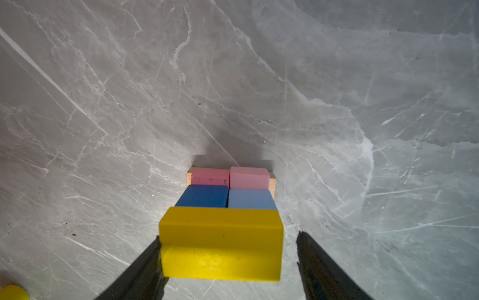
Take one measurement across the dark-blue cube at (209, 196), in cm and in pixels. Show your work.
True size ≈ 3.0 cm
Opposite edges: (181, 195), (227, 197)
Size in pixels = √((227 − 181)² + (197 − 195)²) = 46 px
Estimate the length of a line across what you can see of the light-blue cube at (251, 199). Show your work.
True size ≈ 3.0 cm
Opposite edges: (228, 198), (273, 200)
Size in pixels = √((273 − 228)² + (200 − 198)²) = 45 px
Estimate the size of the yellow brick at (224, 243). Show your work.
True size ≈ 6.1 cm
Opposite edges: (160, 241), (282, 246)
Size in pixels = √((282 − 160)² + (246 − 241)²) = 122 px
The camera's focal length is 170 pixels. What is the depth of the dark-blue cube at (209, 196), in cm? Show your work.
Depth = focal length × true size / size in pixels = 170 × 3.0 / 46 = 11.1 cm
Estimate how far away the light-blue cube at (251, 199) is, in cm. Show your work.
Depth = focal length × true size / size in pixels = 170 × 3.0 / 45 = 11.3 cm
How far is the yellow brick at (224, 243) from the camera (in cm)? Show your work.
Depth = focal length × true size / size in pixels = 170 × 6.1 / 122 = 8.5 cm
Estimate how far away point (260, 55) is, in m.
0.134
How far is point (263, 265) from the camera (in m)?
0.084
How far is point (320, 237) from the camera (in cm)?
16.6
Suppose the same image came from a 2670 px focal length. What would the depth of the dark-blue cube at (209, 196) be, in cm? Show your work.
Depth = focal length × true size / size in pixels = 2670 × 3.0 / 46 = 174.1 cm
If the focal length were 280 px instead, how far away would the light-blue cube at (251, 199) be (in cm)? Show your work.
Depth = focal length × true size / size in pixels = 280 × 3.0 / 45 = 18.7 cm
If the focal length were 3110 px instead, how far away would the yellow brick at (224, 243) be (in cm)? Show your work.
Depth = focal length × true size / size in pixels = 3110 × 6.1 / 122 = 155.5 cm
